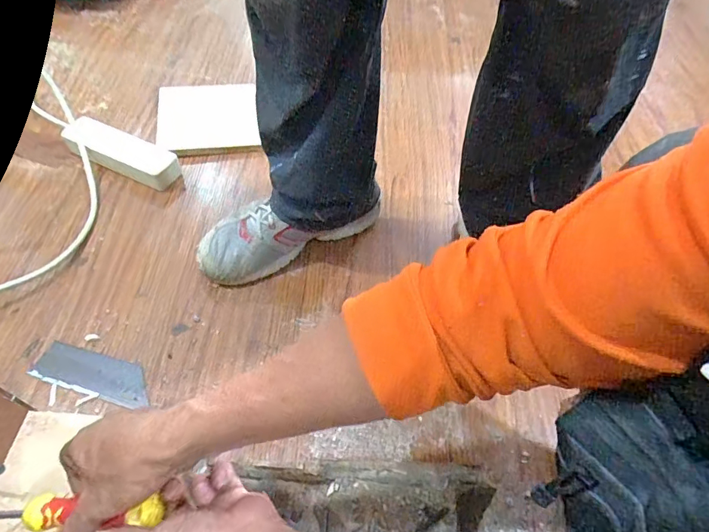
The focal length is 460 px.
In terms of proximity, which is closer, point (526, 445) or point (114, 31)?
point (526, 445)

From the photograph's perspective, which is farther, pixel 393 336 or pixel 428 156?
pixel 428 156

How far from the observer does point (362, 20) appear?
427 millimetres

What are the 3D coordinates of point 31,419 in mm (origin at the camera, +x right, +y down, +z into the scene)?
(-345, 164, 487)

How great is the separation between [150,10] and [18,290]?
79.7 cm

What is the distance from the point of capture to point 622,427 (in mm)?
250

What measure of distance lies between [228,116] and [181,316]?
46.5 cm

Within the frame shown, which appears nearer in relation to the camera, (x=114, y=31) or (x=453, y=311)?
(x=453, y=311)

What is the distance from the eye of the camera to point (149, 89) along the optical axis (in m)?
0.913

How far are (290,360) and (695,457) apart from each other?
237 mm

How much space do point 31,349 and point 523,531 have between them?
62.3cm

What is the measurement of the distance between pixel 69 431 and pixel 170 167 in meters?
0.420

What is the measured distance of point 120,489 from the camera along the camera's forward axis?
13.19 inches

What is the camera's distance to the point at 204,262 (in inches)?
25.05

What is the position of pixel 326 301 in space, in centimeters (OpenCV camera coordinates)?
(-4.0, 5.1, 65.2)

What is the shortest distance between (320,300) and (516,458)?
32.0cm

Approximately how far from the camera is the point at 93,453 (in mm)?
341

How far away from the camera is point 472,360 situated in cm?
27.7

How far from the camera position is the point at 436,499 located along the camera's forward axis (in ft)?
1.810

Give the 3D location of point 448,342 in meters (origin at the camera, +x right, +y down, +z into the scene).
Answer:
(0.058, 0.047, 0.278)

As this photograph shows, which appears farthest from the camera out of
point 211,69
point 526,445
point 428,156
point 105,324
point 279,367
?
point 211,69

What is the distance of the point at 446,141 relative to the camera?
886mm

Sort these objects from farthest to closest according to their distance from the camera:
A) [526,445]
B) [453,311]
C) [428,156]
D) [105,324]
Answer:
[428,156], [105,324], [526,445], [453,311]
